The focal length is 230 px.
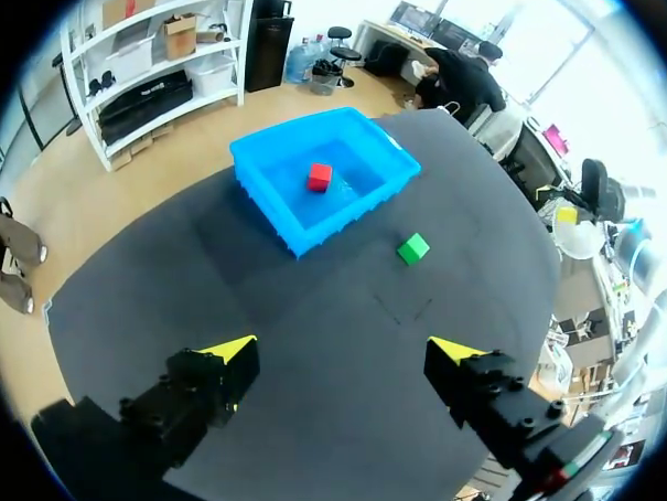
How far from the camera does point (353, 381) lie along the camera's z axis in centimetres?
24.1

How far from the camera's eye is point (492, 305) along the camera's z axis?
1.119 ft

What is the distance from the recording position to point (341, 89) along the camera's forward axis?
1.805 metres

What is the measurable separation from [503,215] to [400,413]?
1.677ft

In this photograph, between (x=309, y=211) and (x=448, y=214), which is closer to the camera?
(x=309, y=211)

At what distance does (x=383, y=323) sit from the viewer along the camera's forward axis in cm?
28.1

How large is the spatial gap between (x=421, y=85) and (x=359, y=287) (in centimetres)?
202.1

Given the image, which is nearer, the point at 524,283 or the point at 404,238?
the point at 404,238

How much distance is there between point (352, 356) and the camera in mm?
254

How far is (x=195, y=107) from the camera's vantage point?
1.168 m

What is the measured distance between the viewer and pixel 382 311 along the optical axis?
288mm

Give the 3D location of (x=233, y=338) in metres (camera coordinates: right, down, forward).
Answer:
(-0.114, 0.098, 0.232)

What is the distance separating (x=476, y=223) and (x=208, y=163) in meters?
1.327

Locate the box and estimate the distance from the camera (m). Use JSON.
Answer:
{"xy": [267, 184], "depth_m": 0.240}

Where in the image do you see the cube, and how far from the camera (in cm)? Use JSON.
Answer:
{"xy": [320, 177], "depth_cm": 30.8}

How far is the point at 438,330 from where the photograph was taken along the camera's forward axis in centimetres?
29.7

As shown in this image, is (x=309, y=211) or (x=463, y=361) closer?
(x=463, y=361)

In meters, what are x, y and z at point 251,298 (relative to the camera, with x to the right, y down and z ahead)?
(-0.096, 0.056, 0.257)

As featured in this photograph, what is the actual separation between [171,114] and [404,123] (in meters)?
1.490
